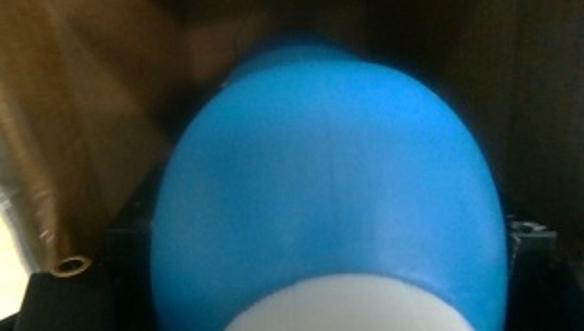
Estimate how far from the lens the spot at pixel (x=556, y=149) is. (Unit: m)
Approx. 0.070 m
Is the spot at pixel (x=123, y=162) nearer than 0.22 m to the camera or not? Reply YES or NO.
YES
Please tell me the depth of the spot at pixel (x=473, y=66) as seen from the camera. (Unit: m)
Approx. 0.110 m
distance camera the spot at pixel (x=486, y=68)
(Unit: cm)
Approx. 10.3 cm
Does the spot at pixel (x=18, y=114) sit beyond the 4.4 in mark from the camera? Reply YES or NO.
NO
